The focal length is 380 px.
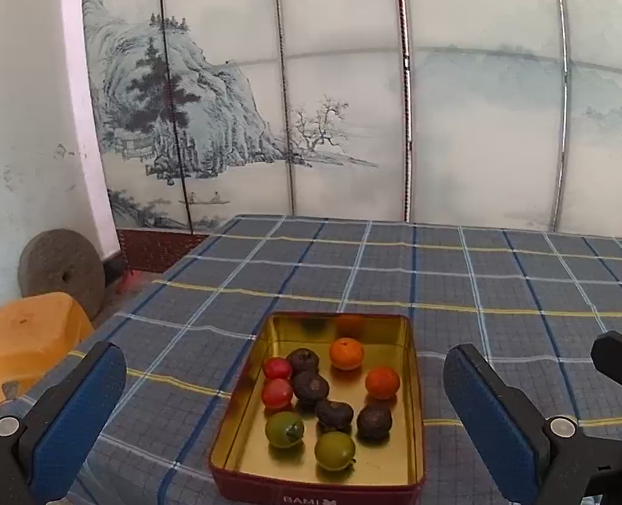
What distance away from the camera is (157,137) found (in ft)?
4.919

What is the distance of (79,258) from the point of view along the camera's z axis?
1.553 meters

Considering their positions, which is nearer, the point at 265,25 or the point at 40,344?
the point at 40,344

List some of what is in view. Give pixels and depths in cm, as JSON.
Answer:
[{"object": "round millstone", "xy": [60, 264], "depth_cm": 144.8}, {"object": "painted folding screen", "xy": [405, 64], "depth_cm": 97.5}, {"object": "orange stool", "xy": [32, 347], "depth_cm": 68.9}, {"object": "red tin", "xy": [316, 492], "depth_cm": 25.1}, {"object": "blue plaid cloth", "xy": [467, 286], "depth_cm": 58.8}]

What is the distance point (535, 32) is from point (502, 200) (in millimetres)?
525

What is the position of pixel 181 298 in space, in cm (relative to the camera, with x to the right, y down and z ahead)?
(-21.2, 7.8, 59.4)

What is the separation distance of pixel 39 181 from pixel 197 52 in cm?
93.7

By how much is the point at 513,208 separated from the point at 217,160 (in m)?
1.127

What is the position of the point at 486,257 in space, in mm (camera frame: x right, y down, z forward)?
(338, 13, 672)

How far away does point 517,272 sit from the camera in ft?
2.013

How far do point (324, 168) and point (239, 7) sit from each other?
2.284 ft

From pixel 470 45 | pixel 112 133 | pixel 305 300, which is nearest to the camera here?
pixel 305 300

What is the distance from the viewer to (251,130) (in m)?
1.391

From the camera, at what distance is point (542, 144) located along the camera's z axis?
3.110 feet

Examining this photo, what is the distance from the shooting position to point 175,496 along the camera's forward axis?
0.907ft

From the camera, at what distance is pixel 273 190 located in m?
1.473

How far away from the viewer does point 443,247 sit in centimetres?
72.7

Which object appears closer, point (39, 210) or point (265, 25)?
point (265, 25)
